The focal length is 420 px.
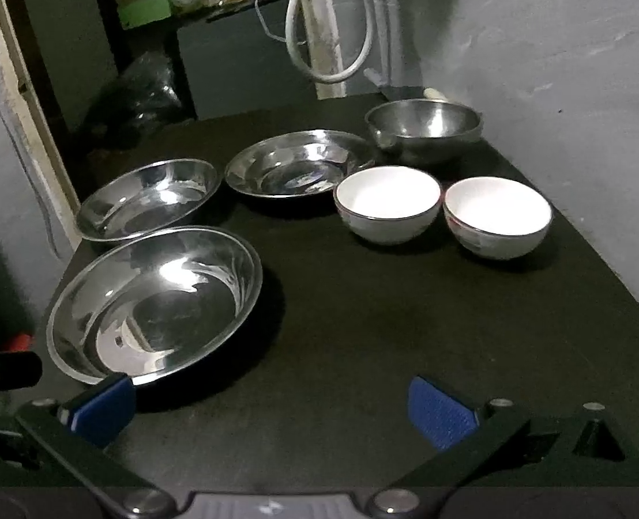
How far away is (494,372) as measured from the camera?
237mm

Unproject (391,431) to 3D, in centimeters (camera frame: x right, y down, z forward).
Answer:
(4.0, 9.2, 21.7)

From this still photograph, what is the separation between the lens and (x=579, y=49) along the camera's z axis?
0.273 metres

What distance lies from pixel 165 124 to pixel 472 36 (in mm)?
1529

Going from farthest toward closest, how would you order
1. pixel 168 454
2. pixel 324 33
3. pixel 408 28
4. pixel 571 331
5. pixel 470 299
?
pixel 324 33 > pixel 408 28 > pixel 470 299 > pixel 571 331 > pixel 168 454

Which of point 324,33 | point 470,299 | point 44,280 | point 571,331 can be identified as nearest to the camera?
point 571,331

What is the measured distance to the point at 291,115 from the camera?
0.634 m

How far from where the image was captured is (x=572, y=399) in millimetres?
212

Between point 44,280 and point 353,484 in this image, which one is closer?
point 353,484

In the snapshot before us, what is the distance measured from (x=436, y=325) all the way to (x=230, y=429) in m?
0.145

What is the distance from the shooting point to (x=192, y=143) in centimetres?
59.6

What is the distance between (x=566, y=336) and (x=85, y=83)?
1956 millimetres

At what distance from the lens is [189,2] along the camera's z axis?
166.8 centimetres

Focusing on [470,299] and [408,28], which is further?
[408,28]

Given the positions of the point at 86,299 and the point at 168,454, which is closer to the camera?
the point at 168,454

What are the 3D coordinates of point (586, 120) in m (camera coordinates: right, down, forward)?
(0.225, -0.116, 0.295)

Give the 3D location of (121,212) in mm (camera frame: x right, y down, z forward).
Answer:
(-222, -55, 449)

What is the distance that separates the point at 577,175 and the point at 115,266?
1.339ft

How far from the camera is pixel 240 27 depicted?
43.98 inches

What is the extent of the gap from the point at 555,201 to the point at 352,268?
221 mm

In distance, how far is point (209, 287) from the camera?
0.315 metres

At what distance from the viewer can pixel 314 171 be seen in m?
0.465

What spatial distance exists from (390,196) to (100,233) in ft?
0.978
